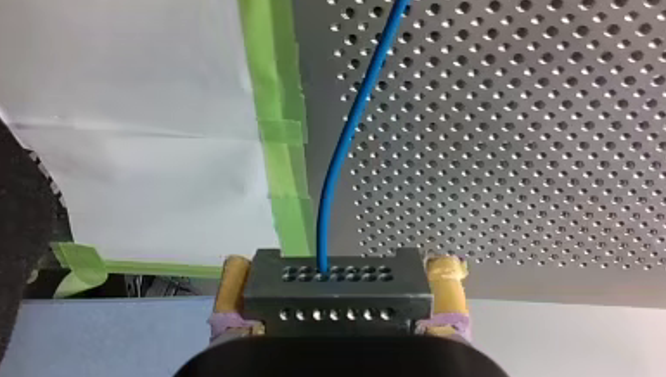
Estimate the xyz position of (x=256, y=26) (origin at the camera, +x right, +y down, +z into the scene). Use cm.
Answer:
(-5.7, -12.1, 39.4)

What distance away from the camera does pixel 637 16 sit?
0.351 meters

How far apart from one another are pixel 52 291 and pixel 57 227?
0.320 feet

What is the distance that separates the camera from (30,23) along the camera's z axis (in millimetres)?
439

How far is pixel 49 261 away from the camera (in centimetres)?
65.9

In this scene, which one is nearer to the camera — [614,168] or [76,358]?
[614,168]

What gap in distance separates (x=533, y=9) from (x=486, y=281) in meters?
0.303

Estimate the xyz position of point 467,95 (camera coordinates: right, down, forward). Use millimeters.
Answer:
(106, -73, 410)

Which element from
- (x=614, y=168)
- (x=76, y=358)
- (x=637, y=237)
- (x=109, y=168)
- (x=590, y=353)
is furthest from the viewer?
(x=76, y=358)

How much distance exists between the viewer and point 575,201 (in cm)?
46.7

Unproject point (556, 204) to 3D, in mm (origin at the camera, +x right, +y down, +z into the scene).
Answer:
(205, 15, 478)

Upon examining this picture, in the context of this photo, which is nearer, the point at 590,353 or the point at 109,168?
the point at 109,168

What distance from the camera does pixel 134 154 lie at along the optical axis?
0.521 m

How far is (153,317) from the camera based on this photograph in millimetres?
641

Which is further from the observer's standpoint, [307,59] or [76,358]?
[76,358]

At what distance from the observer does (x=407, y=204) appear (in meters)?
0.500

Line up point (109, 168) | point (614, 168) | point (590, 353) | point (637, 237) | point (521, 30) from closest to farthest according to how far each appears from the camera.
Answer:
1. point (521, 30)
2. point (614, 168)
3. point (637, 237)
4. point (109, 168)
5. point (590, 353)

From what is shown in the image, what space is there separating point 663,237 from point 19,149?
0.650m

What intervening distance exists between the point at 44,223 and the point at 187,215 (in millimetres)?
172

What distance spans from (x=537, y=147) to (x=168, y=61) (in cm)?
31.3

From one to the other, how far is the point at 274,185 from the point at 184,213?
120 millimetres

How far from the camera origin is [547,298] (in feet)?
1.857

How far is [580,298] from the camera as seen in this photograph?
559 mm
